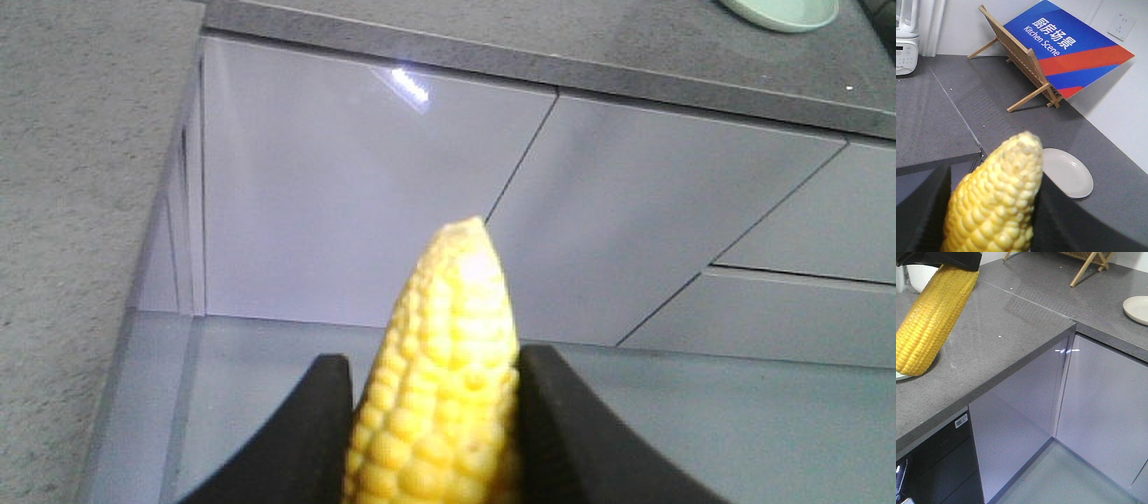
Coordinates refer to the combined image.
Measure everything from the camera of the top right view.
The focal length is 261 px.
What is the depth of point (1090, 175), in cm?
86.9
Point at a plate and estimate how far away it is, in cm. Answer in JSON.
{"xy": [1068, 171], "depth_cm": 87.9}
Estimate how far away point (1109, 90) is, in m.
1.111
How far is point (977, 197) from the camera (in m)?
0.096
